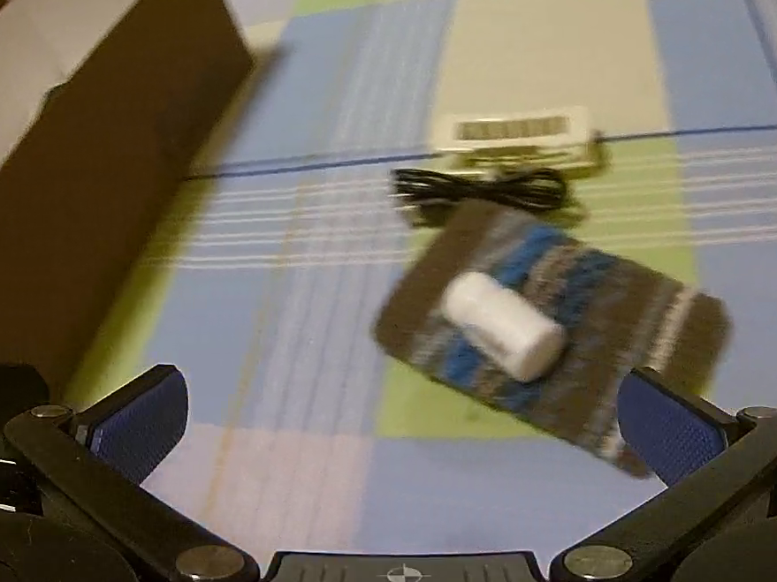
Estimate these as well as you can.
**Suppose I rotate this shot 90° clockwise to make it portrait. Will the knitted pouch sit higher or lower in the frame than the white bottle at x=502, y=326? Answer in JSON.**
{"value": "lower"}

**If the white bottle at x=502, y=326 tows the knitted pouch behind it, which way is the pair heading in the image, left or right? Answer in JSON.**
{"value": "left"}

